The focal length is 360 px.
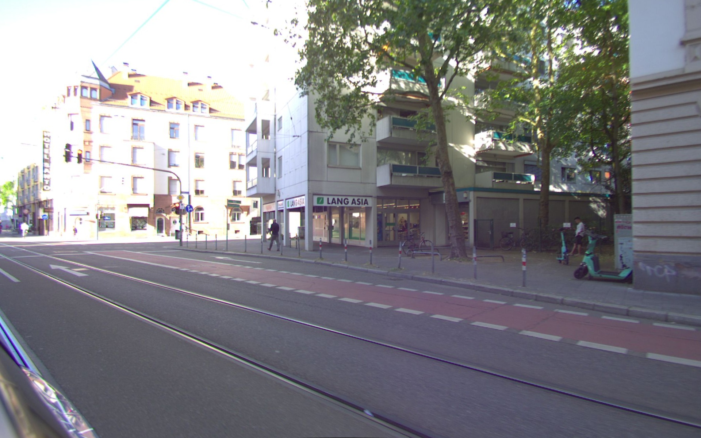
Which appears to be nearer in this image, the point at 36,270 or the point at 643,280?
the point at 643,280

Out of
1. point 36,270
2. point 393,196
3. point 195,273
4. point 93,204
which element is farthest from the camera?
point 93,204

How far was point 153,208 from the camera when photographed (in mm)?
45527

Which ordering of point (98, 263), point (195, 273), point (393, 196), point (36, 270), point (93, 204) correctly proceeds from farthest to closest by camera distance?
point (93, 204) > point (393, 196) > point (98, 263) > point (36, 270) > point (195, 273)

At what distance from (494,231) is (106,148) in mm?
44955

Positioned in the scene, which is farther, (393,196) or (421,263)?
(393,196)

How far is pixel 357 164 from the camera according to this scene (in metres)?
22.4

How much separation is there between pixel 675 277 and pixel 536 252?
10636 mm

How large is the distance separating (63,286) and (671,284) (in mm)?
13837

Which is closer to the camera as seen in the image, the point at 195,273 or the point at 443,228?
the point at 195,273

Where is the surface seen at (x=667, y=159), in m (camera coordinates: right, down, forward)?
(6.82, -1.21, 7.71)

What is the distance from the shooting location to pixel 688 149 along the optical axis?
749cm

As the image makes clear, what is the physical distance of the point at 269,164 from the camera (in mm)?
28949

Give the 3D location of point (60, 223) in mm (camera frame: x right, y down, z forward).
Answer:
(-37028, 685, 47306)

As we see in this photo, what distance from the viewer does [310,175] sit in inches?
817

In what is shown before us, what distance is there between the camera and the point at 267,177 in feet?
93.9

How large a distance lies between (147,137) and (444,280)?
152 ft

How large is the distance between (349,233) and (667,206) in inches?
895

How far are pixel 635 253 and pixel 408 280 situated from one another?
595cm

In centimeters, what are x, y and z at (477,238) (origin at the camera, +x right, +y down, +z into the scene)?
(748, 114, 2065)

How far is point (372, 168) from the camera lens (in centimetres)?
2250

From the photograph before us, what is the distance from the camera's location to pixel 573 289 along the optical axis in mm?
8258

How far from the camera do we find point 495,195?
70.3 feet
